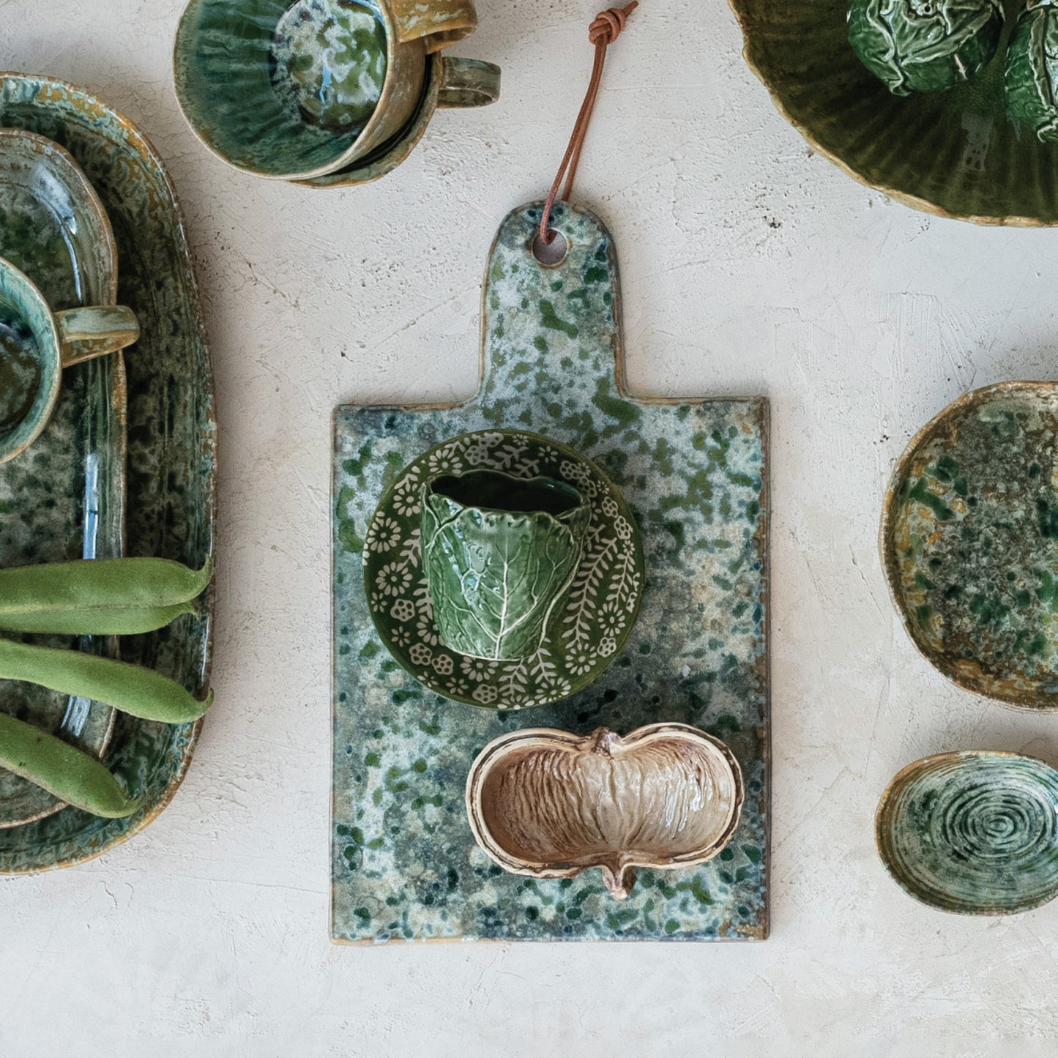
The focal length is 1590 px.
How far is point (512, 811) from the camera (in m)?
0.704
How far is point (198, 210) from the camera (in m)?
0.730
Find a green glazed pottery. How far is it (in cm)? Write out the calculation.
Position in the image: (642, 678)
Opposite edges: (504, 937), (594, 218)
Apparent size = √((594 − 504)² + (937 − 218)²) = 725 px
True size ≈ 32.8 cm
Depth = focal length × true size / apparent size = 1590 × 32.8 / 725 = 71.9 cm
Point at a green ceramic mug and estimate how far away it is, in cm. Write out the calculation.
Position in the image: (499, 556)
Opposite edges: (480, 656), (514, 478)
Apparent size = √((514 − 480)² + (656 − 478)²) = 181 px
True size ≈ 7.3 cm
Depth = focal length × true size / apparent size = 1590 × 7.3 / 181 = 64.1 cm
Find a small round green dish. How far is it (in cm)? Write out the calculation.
Position in the image: (570, 622)
Opposite edges: (364, 548), (637, 608)
Apparent size = √((637 − 364)² + (608 − 548)²) = 280 px
True size ≈ 12.1 cm
Depth = focal length × true size / apparent size = 1590 × 12.1 / 280 = 68.7 cm
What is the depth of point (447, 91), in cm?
66.6
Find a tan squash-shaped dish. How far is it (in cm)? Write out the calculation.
Position in the image: (604, 802)
Opposite edges: (466, 806), (744, 796)
Apparent size = √((744 − 466)² + (806 − 796)²) = 278 px
True size ≈ 12.2 cm
Depth = focal length × true size / apparent size = 1590 × 12.2 / 278 = 69.8 cm
